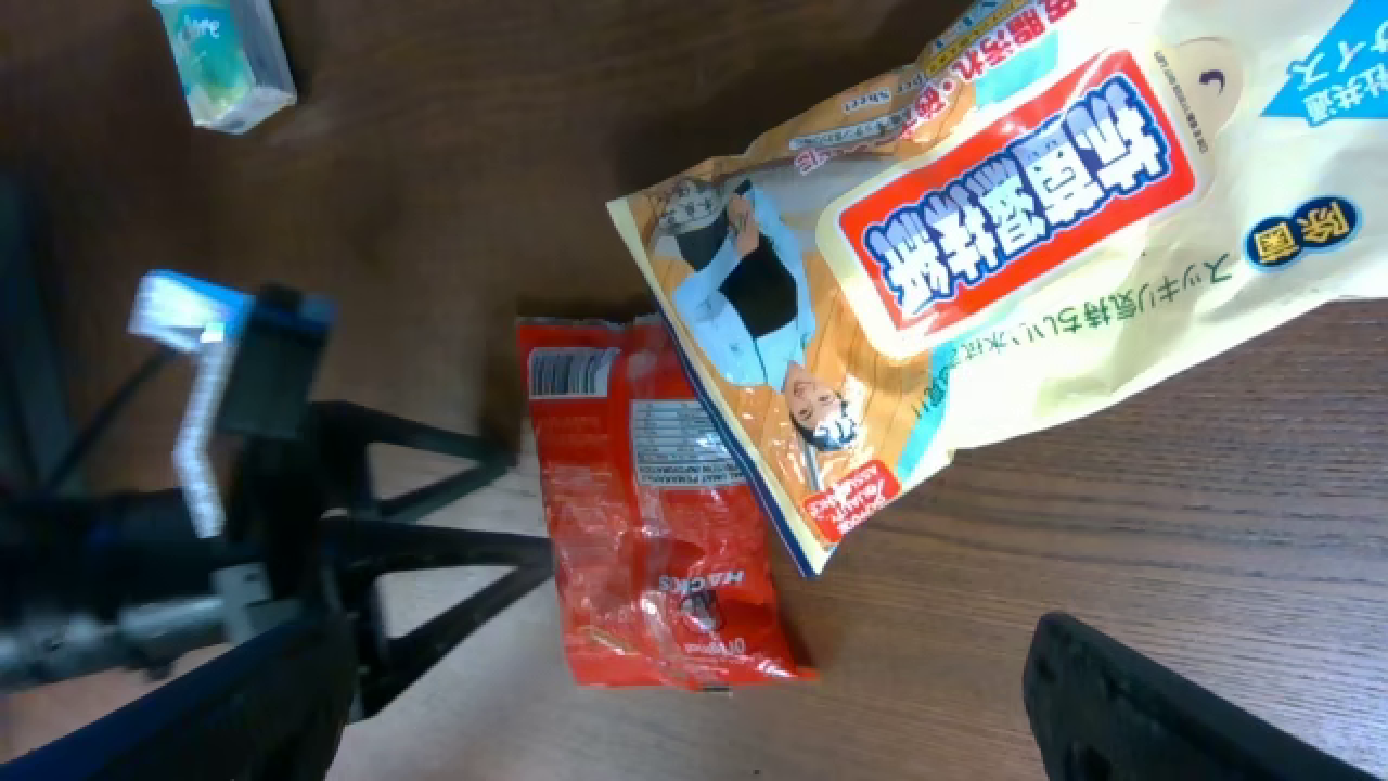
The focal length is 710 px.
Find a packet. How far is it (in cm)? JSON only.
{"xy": [653, 517], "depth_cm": 25.9}
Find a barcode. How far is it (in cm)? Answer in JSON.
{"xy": [571, 369], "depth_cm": 26.7}
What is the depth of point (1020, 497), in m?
0.228
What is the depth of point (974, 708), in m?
0.250
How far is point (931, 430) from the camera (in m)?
0.194
